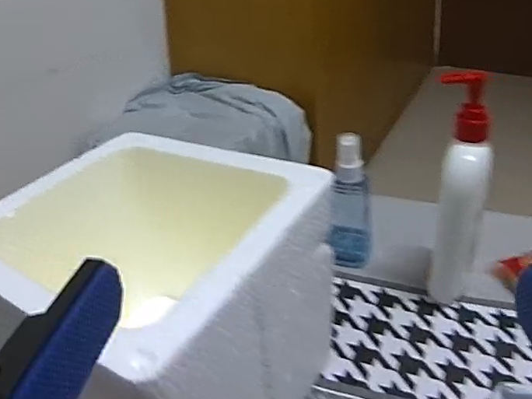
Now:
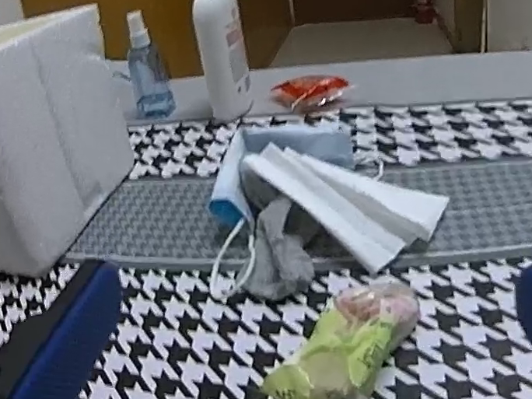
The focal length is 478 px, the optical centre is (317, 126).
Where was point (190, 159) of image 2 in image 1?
[404, 366]
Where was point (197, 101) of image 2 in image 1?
[398, 249]
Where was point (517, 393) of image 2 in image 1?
out of view
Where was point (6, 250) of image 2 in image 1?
out of view
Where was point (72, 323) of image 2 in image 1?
on the gripper
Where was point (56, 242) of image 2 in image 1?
out of view
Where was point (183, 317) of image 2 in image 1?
out of view
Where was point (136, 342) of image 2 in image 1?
out of view
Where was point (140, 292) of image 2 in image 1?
out of view
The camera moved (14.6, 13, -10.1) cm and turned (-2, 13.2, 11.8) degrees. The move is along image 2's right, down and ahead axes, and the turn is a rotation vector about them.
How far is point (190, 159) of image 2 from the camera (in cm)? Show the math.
In image 1: (404, 366)
Lens distortion: too large to triangulate
Estimated depth ≈ 44.8 cm
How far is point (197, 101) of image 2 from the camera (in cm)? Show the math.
In image 1: (398, 249)
Lens distortion: small
With the camera's turn undone = (398, 249) rotated by (2, -13.2, -11.8) degrees = (309, 222)
Shift in y = 222 − 101 = 121 px
Pixels from centre = 222 − 126 = 96 px
Depth = (focal length × move down − pixels from centre × move ahead) / shift = (478 × 13 − 96 × (-10.1)) / 121 = (6214 − (-969.6)) / 121 = 7183.6 / 121 = 59.4 cm
